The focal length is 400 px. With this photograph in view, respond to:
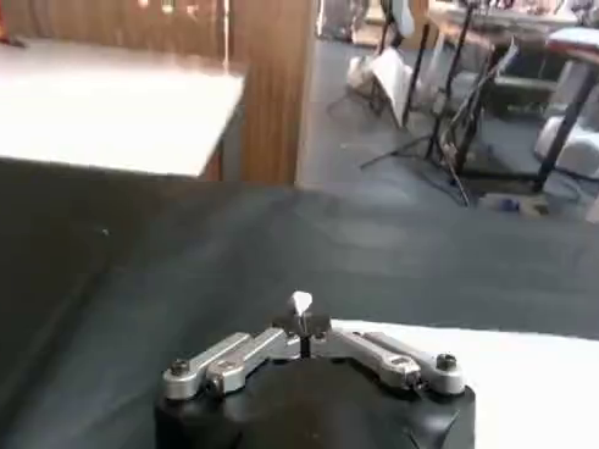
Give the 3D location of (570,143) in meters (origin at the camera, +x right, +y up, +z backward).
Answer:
(1.638, 0.491, -2.502)

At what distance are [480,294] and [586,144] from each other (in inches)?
105.59

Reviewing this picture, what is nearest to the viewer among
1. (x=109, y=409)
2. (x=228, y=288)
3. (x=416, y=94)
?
(x=109, y=409)

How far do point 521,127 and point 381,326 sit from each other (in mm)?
3651

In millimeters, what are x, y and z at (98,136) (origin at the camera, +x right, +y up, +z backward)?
(-270, 118, -525)

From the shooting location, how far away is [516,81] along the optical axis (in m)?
3.63

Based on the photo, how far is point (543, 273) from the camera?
0.36 metres

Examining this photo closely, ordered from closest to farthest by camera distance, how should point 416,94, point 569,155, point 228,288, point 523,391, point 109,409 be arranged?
point 109,409 → point 523,391 → point 228,288 → point 569,155 → point 416,94

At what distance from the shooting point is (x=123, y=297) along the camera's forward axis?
0.28 metres

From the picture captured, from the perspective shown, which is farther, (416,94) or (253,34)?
(416,94)

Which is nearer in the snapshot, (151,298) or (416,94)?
(151,298)

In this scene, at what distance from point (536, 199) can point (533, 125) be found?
149.8cm

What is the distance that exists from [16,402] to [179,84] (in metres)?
0.65

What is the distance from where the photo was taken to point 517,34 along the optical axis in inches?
75.74

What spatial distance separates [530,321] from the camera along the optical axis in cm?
30.9

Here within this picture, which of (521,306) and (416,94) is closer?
(521,306)

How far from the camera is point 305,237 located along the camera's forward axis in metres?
0.37

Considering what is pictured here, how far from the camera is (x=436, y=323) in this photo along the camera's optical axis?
0.30 metres

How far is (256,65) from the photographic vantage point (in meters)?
0.90

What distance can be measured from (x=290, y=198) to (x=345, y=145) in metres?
2.40

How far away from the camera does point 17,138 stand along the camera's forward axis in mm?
489

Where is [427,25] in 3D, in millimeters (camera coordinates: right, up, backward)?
(935, 1461, -2982)

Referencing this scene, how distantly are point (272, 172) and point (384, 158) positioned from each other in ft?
5.86
